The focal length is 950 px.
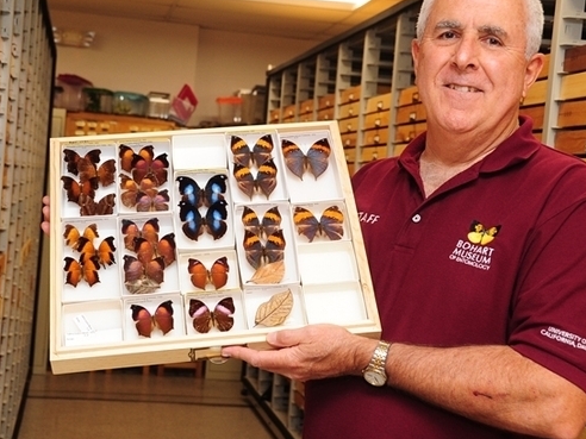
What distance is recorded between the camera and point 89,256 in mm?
2005

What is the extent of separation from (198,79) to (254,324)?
9126mm

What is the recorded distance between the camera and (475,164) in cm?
197

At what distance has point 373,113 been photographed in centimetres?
556

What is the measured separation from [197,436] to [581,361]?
5249 mm

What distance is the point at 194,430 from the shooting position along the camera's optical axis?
6811 mm

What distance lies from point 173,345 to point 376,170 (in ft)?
2.36

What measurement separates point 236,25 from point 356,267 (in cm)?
886

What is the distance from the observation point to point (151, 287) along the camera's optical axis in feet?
6.55

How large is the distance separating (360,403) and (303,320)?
0.68 feet

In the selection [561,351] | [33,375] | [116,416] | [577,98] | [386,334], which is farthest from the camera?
[33,375]

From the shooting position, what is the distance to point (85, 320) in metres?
1.94

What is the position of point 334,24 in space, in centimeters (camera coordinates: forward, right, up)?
(997, 43, 205)

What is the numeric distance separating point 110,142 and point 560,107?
1878 mm

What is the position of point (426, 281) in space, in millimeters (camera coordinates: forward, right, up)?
(1925, 270, -125)

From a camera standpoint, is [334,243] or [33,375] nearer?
[334,243]

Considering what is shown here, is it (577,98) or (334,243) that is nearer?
(334,243)

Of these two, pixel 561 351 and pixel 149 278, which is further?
pixel 149 278

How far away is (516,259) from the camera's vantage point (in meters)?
1.82

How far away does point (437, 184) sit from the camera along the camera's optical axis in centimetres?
206

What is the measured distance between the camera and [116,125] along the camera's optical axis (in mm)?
9183

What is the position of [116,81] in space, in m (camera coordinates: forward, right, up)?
(10.34, -1.94, 1.52)

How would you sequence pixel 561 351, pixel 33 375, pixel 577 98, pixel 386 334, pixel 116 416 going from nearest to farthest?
pixel 561 351
pixel 386 334
pixel 577 98
pixel 116 416
pixel 33 375
